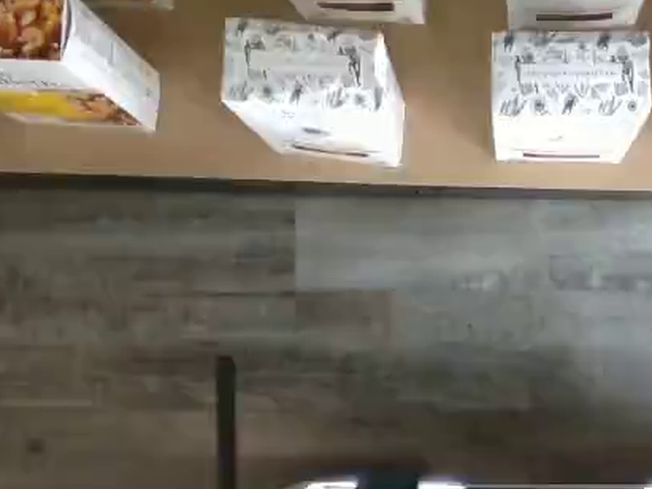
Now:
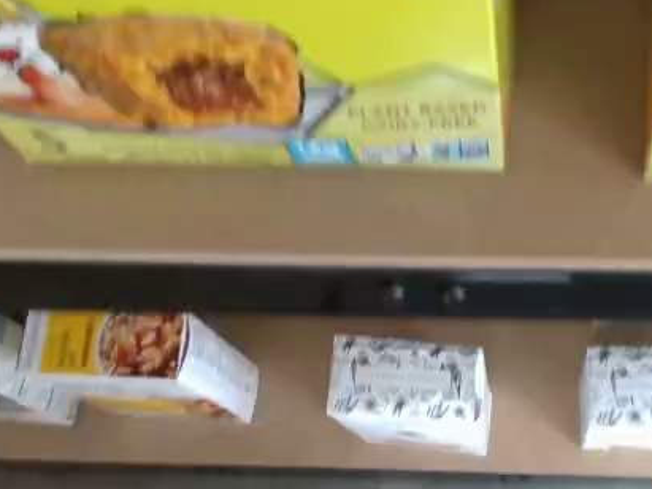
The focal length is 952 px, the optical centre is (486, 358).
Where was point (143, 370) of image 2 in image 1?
[25, 51]
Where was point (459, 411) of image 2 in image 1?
[359, 100]
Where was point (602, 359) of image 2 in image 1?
[506, 44]
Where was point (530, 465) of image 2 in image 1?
[445, 177]
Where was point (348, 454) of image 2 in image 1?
[259, 167]
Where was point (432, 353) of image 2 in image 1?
[329, 36]
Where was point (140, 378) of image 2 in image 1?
[23, 61]
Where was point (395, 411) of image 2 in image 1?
[293, 99]
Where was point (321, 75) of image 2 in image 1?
out of view
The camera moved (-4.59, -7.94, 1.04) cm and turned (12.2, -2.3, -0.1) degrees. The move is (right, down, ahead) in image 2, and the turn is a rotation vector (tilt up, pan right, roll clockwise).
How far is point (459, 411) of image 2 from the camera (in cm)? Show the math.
Match in image 1: (359, 100)
Lens distortion: small
With the camera's turn undone = (359, 100) rotated by (-12.2, 2.3, 0.1) degrees = (402, 309)
Shift in y = 309 - 411 = -102 px
Pixels from centre = 309 - 358 = -49 px
Depth = (focal length * move down - pixels from centre * move ahead) / shift = (952 * (-7.94) - (-49) * 1.04) / (-102) = (-7558.88 - (-50.96)) / (-102) = -7507.92 / (-102) = 73.6 cm
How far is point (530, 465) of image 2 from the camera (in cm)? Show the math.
Match in image 1: (445, 177)
Lens distortion: small
With the camera's turn undone = (445, 177) rotated by (-12.2, 2.3, 0.1) degrees = (484, 382)
Shift in y = 382 - 465 = -83 px
Pixels from centre = 382 - 358 = 24 px
Depth = (focal length * move down - pixels from centre * move ahead) / shift = (952 * (-7.94) - 24 * 1.04) / (-83) = (-7558.88 - 24.96) / (-83) = -7583.84 / (-83) = 91.4 cm
